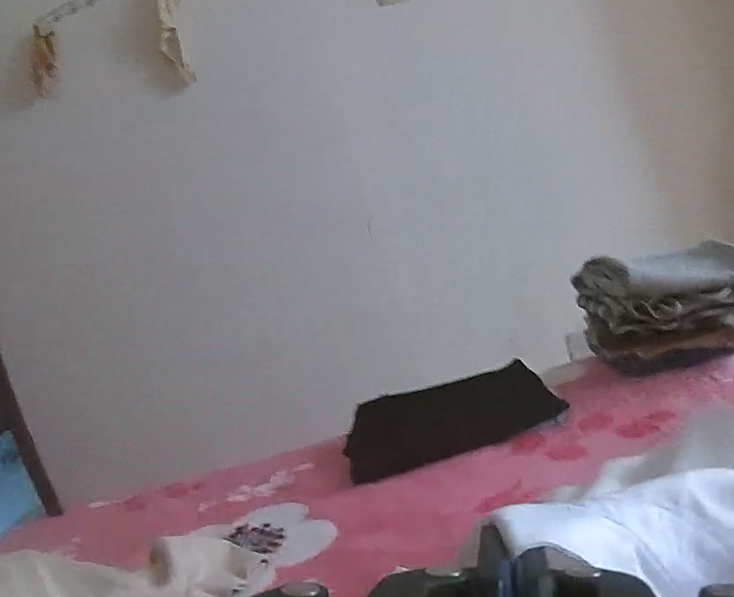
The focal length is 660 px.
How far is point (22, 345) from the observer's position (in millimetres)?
2011

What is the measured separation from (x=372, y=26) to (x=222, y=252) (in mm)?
770

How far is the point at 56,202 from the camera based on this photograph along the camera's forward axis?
6.296 ft

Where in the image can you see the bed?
(678,414)

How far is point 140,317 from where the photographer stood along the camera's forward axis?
1.950 m

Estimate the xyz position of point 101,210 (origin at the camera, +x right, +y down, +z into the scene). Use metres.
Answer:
(-0.827, -0.286, 1.910)

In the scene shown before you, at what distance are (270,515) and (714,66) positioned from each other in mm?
1724

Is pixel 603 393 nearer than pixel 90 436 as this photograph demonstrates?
Yes

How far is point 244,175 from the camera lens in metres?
1.858

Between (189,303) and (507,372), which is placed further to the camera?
(189,303)

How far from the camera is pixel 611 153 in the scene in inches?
69.04

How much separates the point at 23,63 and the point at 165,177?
0.705 metres

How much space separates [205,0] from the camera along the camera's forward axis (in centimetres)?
180.0

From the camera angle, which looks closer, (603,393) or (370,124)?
(603,393)

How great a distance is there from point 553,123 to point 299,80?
72.8cm

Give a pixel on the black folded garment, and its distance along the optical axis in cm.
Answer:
[453, 419], 90.2 cm

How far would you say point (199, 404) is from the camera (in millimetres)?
1969

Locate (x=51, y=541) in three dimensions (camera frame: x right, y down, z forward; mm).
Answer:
(-574, 392, 1004)

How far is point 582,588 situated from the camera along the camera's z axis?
9.2 centimetres
